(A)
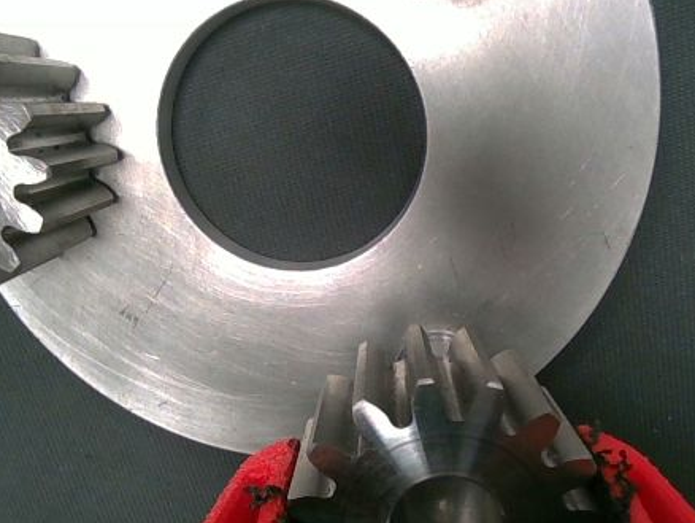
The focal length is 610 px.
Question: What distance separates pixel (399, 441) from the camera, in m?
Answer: 0.076

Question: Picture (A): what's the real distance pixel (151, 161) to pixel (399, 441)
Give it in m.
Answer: 0.077

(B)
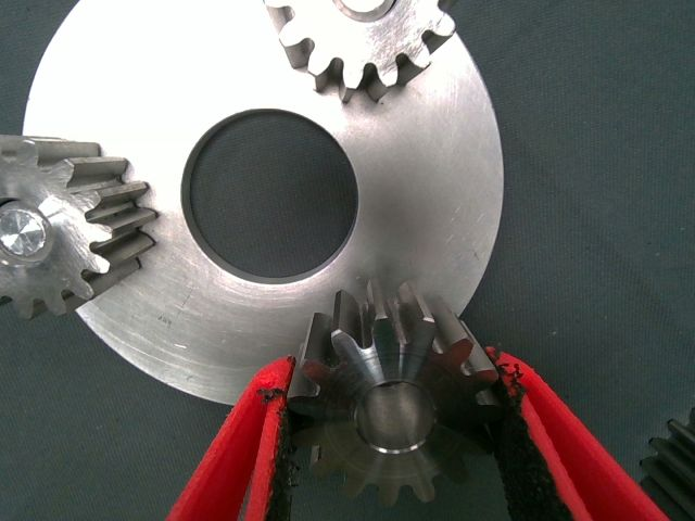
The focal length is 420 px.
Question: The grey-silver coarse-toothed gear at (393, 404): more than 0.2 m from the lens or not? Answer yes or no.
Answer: No.

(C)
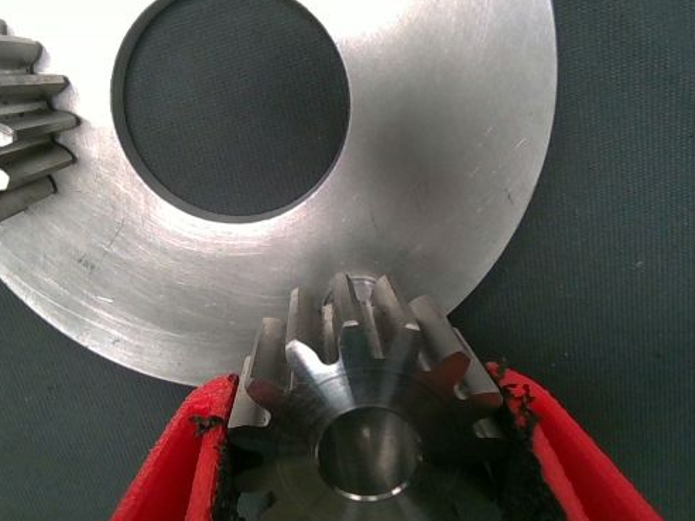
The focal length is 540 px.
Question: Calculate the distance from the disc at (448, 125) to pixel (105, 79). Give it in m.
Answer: 0.075

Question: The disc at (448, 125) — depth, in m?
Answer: 0.119

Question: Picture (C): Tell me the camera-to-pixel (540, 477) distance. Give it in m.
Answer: 0.072

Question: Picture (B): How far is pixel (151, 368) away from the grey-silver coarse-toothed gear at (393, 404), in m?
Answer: 0.091

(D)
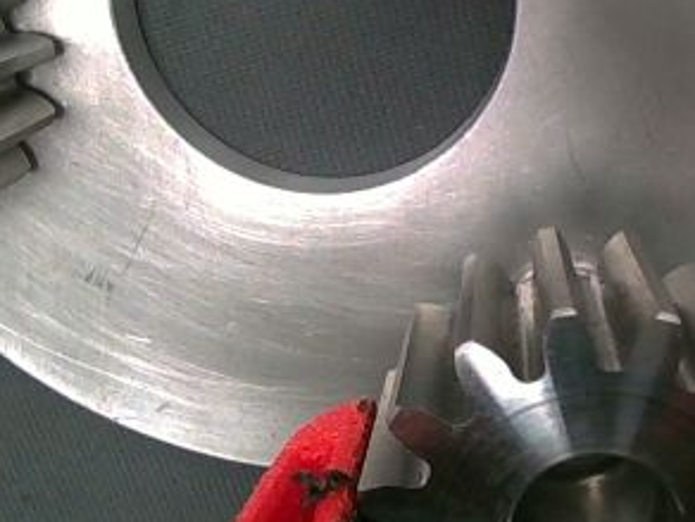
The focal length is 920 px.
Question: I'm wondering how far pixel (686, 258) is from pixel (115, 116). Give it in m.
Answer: 0.079

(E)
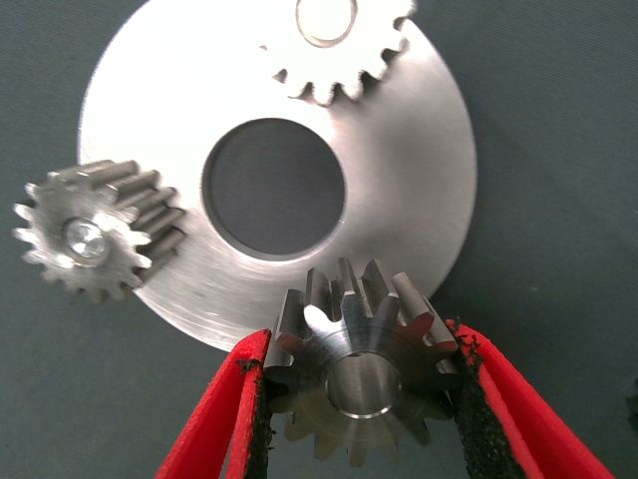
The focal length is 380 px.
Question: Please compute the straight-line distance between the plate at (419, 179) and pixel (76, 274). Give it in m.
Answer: 0.116

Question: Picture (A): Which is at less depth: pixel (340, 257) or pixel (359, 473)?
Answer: pixel (359, 473)

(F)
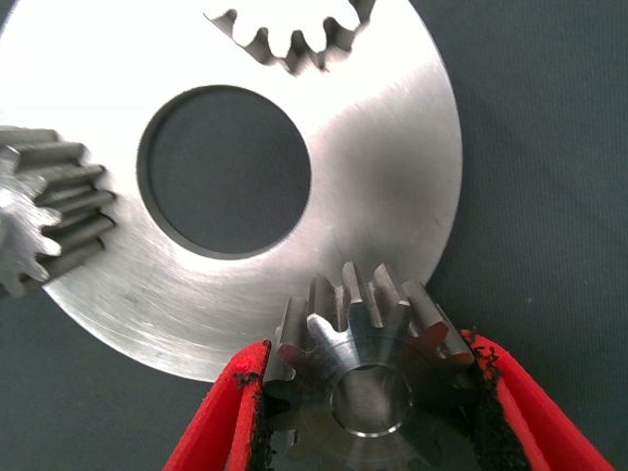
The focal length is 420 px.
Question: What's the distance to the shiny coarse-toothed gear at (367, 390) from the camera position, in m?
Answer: 0.081

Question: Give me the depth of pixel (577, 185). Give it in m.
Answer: 0.130

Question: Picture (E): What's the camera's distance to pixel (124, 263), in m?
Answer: 0.117

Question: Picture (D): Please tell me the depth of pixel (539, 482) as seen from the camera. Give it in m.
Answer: 0.084

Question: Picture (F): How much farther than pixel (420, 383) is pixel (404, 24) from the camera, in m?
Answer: 0.035

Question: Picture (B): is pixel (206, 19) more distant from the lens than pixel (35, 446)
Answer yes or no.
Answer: No.

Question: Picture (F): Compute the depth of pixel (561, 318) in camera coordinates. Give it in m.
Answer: 0.141

